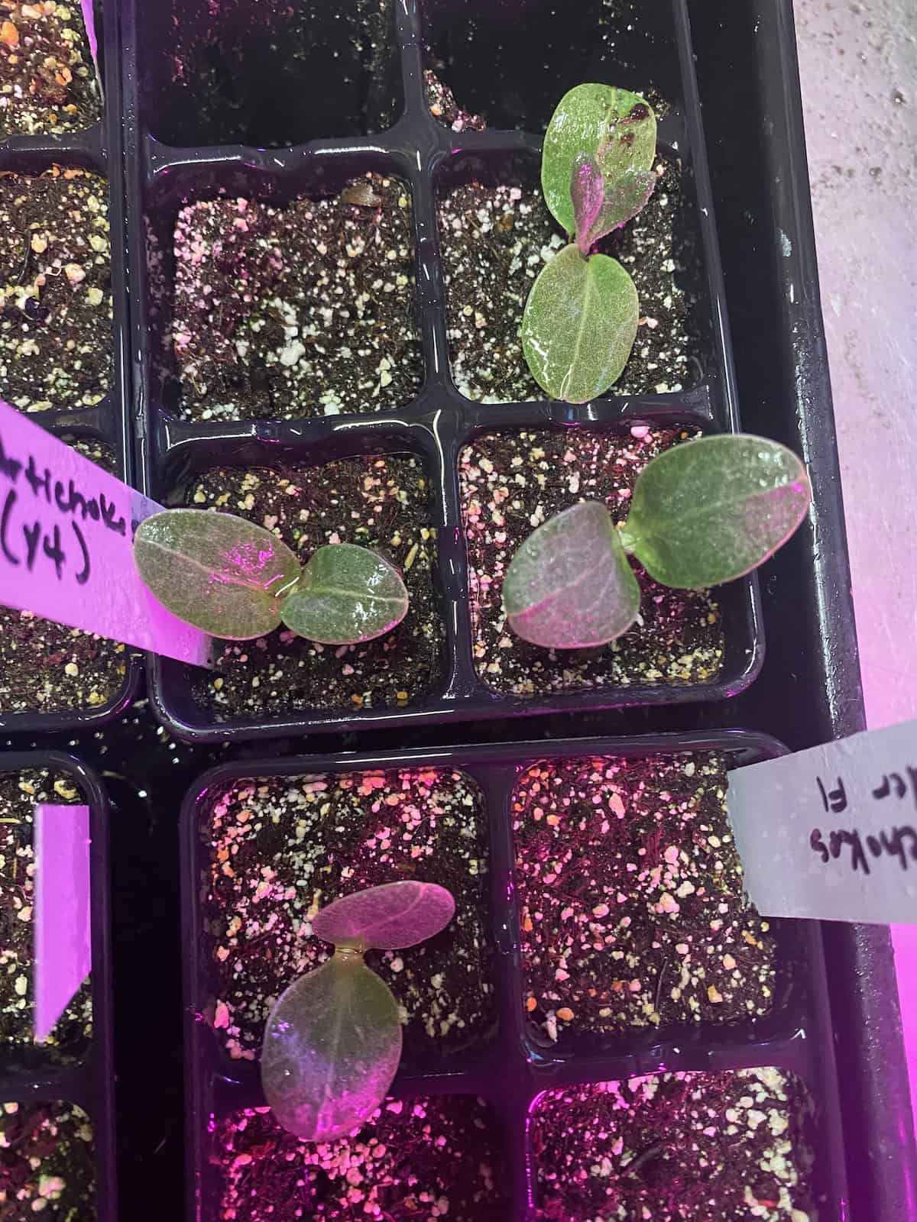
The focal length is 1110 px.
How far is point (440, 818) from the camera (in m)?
0.175
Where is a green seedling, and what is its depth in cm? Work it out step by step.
Position in the image: (588, 211)
Opposite edges: (571, 402), (608, 87)
Apparent span = sqrt((608 - 571)^2 + (402 - 87)^2) = 317 px
Real span: about 4.8 cm
Distance from the camera = focal length * real span / apparent span = 1110 * 4.8 / 317 = 16.8 cm
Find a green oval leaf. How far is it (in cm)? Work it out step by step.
Position in the image: (330, 1049)
Opposite edges: (306, 1139), (358, 956)
Apparent span = sqrt((358 - 306)^2 + (1139 - 956)^2) = 190 px
Real span: about 2.6 cm
Distance from the camera = focal length * real span / apparent span = 1110 * 2.6 / 190 = 15.2 cm
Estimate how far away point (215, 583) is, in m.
0.152
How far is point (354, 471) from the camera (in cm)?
18.0
